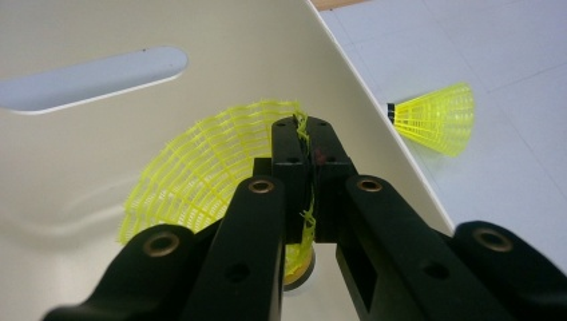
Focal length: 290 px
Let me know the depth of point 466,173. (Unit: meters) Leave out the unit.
0.27

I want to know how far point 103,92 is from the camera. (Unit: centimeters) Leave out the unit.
24

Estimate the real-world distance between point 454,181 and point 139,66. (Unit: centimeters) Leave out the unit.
31

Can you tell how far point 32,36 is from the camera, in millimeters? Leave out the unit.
109

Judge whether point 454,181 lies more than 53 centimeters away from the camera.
no

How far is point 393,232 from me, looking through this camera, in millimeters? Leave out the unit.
61

